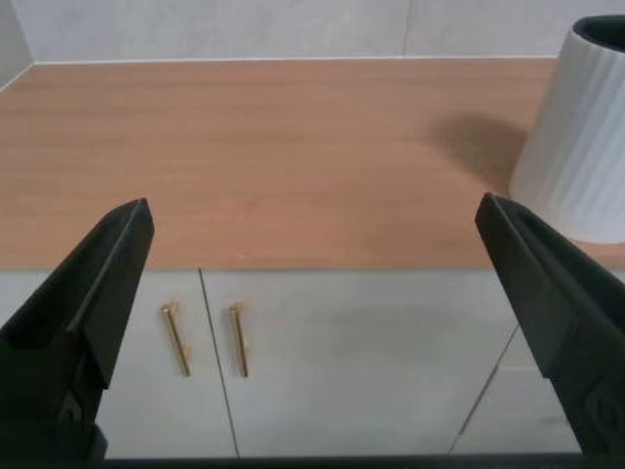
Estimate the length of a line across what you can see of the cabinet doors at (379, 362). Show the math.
True span ≈ 39.2 cm
Edge pixels: (221, 364), (495, 361)
Apparent span = sqrt((495 - 221)^2 + (364 - 361)^2) = 274 px
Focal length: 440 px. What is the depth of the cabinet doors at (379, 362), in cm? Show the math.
Distance = focal length * true span / apparent span = 440 * 39.2 / 274 = 62.9 cm
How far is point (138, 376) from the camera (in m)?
0.663
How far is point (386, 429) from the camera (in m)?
0.794
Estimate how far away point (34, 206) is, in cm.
54.9
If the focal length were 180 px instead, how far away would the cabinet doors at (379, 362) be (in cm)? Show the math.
Distance = focal length * true span / apparent span = 180 * 39.2 / 274 = 25.8 cm
